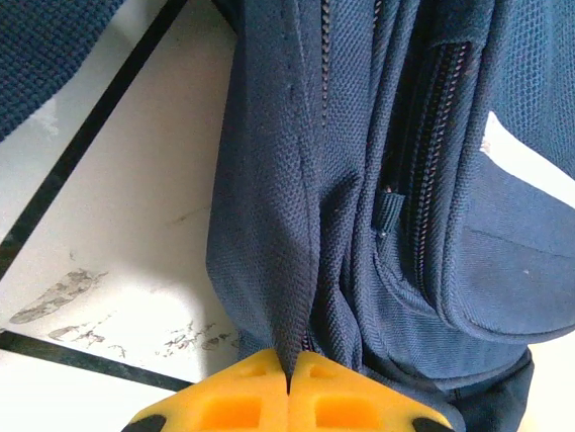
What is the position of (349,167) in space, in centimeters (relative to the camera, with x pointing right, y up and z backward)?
(1.4, 1.1, -9.2)

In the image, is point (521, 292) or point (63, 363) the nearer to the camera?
point (63, 363)

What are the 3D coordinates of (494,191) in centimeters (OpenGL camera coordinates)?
(6.4, 0.7, -12.3)

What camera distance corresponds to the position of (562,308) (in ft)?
0.605

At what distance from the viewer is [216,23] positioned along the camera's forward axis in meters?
0.113

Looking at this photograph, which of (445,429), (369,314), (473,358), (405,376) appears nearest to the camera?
(445,429)

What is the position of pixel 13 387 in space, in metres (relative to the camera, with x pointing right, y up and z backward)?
(-0.060, -0.037, -0.085)

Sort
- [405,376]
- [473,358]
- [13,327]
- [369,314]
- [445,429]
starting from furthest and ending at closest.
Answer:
[473,358] > [405,376] > [369,314] > [13,327] > [445,429]

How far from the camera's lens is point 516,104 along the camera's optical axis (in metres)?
0.120

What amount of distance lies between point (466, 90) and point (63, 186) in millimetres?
94

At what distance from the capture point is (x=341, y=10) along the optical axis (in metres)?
0.080

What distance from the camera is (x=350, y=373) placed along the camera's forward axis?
3.07 inches

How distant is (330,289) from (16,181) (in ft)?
0.237

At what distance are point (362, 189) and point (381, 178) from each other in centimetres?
1.2

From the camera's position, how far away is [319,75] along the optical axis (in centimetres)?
8.0

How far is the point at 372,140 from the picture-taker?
0.096 m

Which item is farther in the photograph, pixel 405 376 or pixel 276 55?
pixel 405 376

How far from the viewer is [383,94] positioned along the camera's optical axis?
94 mm

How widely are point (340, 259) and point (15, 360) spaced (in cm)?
7.5

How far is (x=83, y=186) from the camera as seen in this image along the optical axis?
9.1cm

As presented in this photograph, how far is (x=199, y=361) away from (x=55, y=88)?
8.6cm

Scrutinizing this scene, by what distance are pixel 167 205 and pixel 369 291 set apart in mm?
60

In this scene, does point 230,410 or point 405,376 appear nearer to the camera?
point 230,410
